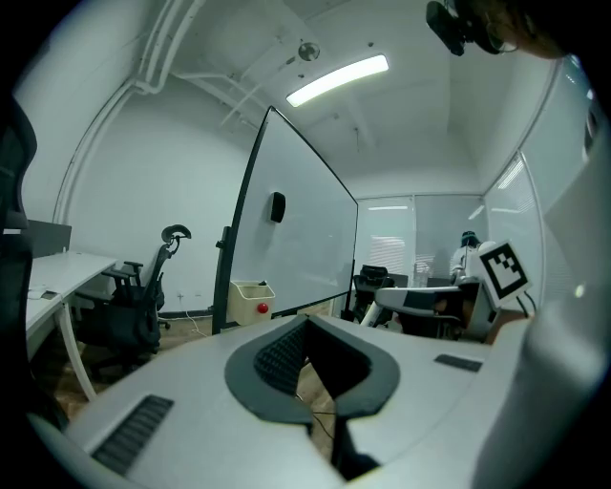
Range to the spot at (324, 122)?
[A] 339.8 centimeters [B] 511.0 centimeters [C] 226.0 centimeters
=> C
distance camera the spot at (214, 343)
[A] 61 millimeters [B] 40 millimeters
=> A
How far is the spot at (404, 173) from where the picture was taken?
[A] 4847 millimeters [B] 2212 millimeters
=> B
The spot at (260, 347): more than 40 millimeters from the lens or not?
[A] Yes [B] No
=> A
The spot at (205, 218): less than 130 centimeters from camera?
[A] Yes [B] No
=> B
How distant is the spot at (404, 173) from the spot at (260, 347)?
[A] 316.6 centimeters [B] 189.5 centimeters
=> A
